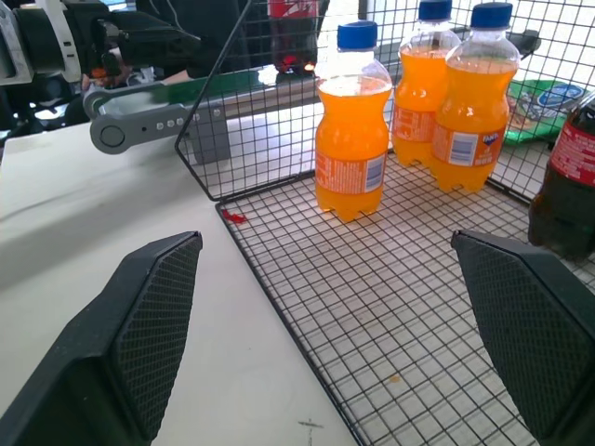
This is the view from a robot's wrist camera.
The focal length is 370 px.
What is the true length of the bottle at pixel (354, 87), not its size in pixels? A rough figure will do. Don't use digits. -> sixteen centimetres
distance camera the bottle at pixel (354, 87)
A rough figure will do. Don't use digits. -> twenty-eight centimetres
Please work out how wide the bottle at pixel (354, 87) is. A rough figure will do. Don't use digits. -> five centimetres
